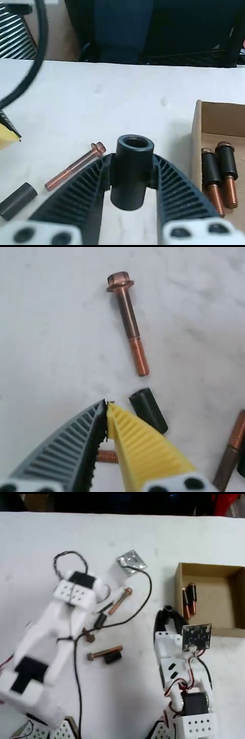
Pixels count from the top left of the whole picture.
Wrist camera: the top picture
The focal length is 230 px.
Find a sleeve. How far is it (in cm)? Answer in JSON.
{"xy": [133, 174], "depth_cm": 12.5}
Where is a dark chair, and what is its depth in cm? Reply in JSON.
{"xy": [125, 30], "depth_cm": 52.3}
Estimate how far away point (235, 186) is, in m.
0.25
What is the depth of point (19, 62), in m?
0.53
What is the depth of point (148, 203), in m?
0.23
